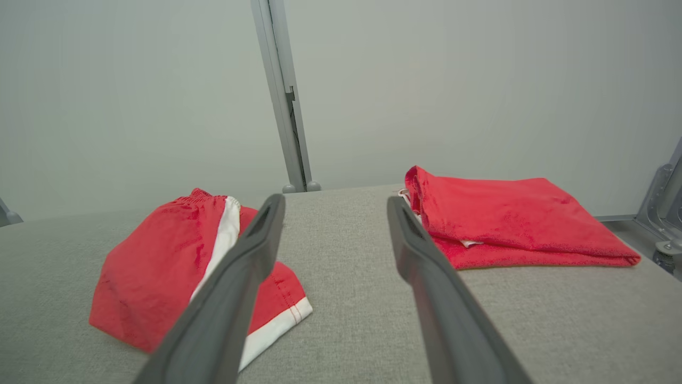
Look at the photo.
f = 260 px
| further back: the point at x=120, y=221 or the point at x=234, y=318 | The point at x=120, y=221. |
| true distance the point at x=443, y=225 to the point at x=234, y=318 | 23.7 cm. |
| depth reading for the point at x=549, y=290 | 22.1 cm. |
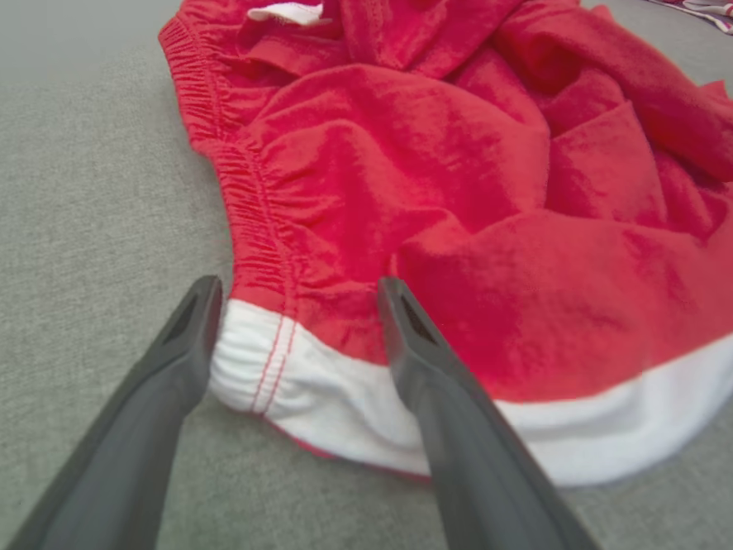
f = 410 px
| further back: the point at x=462, y=69 or the point at x=258, y=121 | The point at x=462, y=69. |
| true distance the point at x=258, y=121 to the point at x=573, y=401 | 13.9 cm. |
| depth reading for the point at x=129, y=112 | 18.7 cm. |
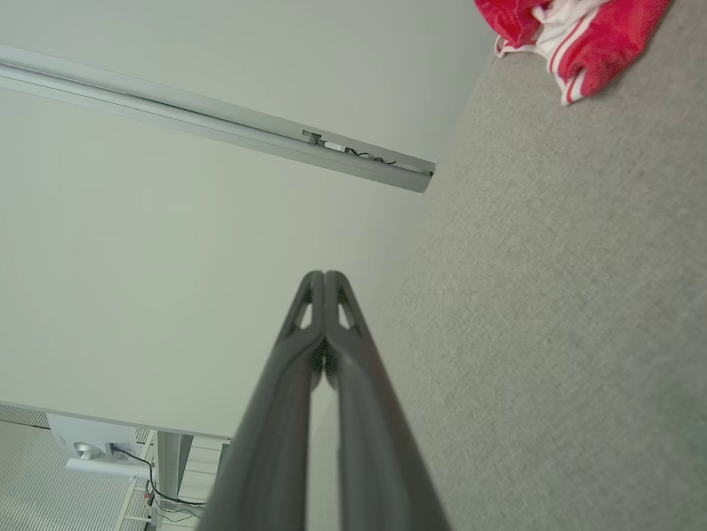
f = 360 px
| further back: the point at x=655, y=242 or the point at x=563, y=364 | The point at x=563, y=364. |
| true distance the point at x=563, y=364 to the point at x=414, y=100 | 55.5 cm. |
| depth reading for the point at x=565, y=26 | 21.4 cm. |
